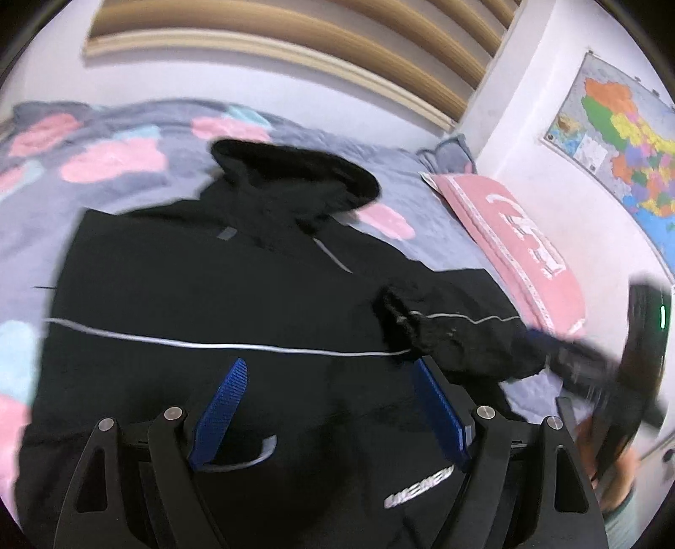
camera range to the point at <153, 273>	0.20 metres
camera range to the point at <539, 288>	0.52 metres
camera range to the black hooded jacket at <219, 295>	0.23 metres
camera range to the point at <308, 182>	0.38 metres
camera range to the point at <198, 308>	0.21 metres
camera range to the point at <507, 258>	0.59 metres
